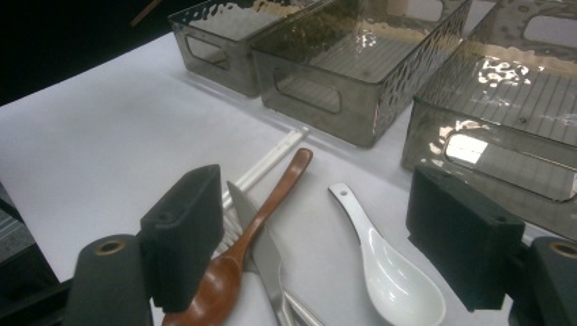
**Question:** Tell me the distance from the camera to the point at x=51, y=179. I need it in m. No need to be exact.
**Answer:** 0.32 meters

**Question:** delta depth the point at x=91, y=165 vs the point at x=373, y=249 in m? No need to be exact.
**Answer:** 0.11 meters

**Question:** Estimate depth: the point at x=41, y=137. I need it in m. No need to be exact.
**Answer:** 0.37 meters

**Question:** How far away from the viewer does the point at x=257, y=193 sit in m? No need to be exact.
**Answer:** 0.28 meters

